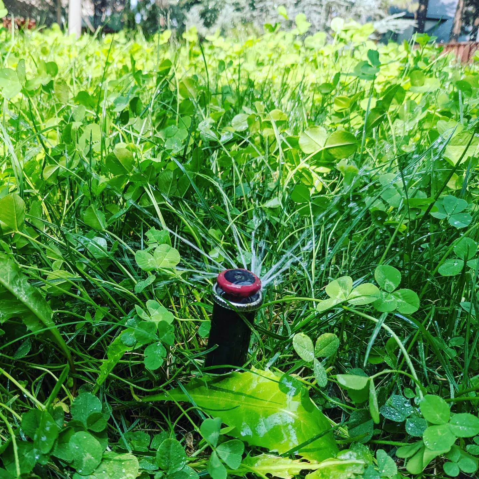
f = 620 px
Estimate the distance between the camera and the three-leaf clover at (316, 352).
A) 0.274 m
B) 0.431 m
A
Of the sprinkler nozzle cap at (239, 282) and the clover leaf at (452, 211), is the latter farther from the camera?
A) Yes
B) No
A
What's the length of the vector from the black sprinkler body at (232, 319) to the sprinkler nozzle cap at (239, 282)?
0.018 m
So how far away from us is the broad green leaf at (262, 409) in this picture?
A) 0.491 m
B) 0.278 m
B
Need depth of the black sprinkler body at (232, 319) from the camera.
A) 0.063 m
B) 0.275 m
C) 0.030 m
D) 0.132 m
B
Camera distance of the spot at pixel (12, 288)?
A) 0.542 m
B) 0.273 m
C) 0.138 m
B
